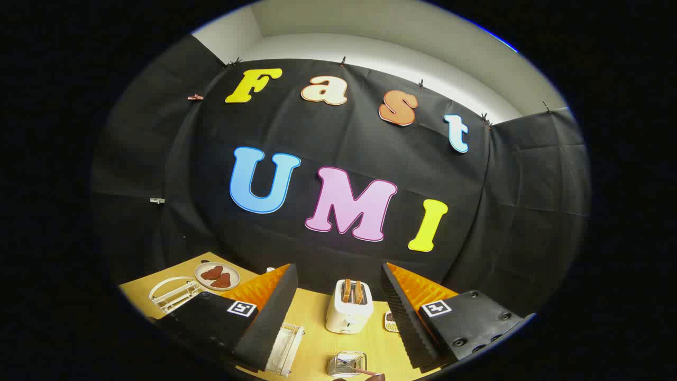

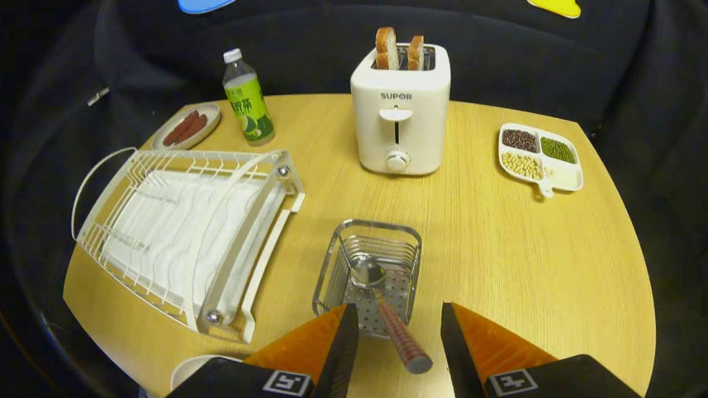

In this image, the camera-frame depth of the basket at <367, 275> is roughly 266 mm.
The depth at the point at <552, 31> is 388 mm.
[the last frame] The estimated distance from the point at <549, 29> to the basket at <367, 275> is 713 mm.
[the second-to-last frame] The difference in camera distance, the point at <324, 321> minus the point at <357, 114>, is -271 mm.
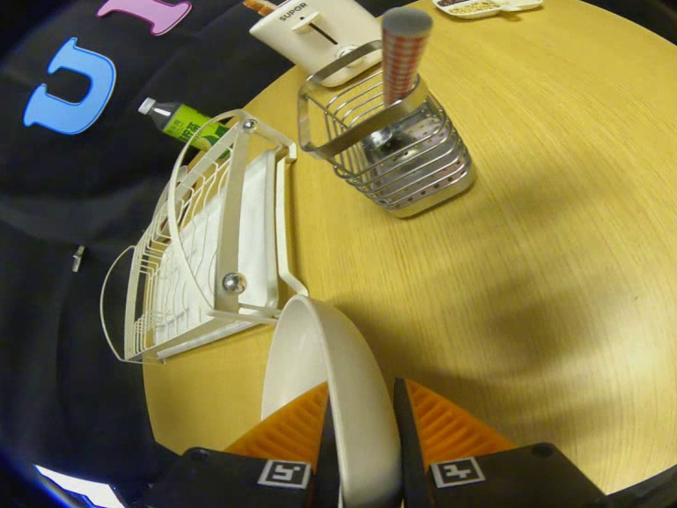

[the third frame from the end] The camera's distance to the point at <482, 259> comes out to 737 mm.
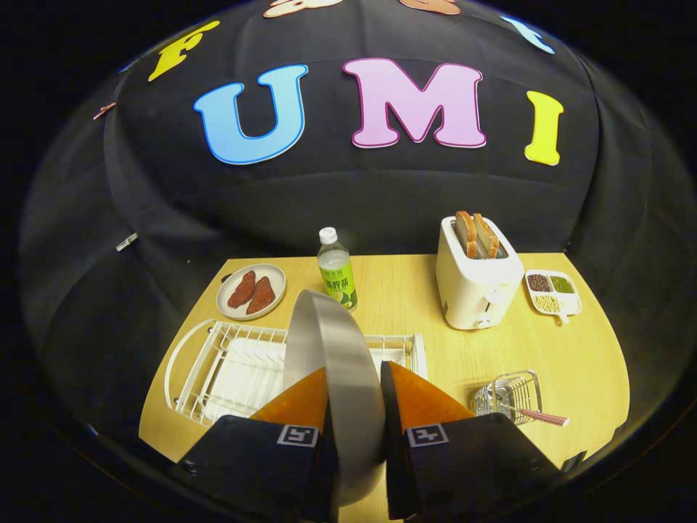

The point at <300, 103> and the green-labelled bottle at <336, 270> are 458 mm apart.
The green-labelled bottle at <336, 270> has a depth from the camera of 408 mm.
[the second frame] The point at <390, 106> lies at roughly 294 mm from the camera.
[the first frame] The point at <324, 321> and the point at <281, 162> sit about 735 mm from each other.
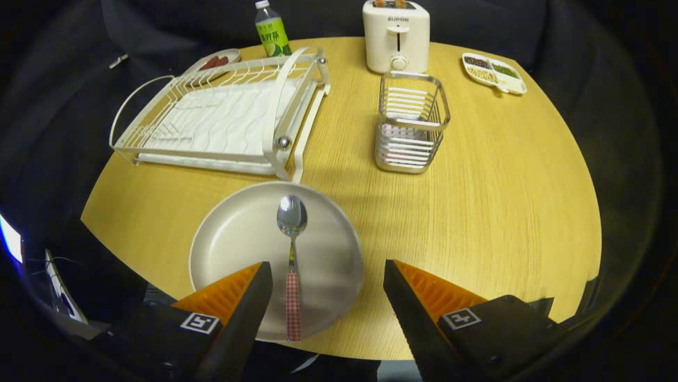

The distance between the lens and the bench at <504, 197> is 236 mm.
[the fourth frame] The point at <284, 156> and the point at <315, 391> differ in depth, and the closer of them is the point at <315, 391>.
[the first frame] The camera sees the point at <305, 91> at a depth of 696 mm.
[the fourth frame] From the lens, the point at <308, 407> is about 83 mm away.
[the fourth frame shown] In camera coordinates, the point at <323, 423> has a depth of 72 mm.
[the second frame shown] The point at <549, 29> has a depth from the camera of 385 mm.
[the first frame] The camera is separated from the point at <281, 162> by 691 mm.
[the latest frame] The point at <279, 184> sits 241 mm from the camera.
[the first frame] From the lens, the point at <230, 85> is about 646 mm away.
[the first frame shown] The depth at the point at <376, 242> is 739 mm.
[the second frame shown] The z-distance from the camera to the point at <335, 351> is 93 mm.
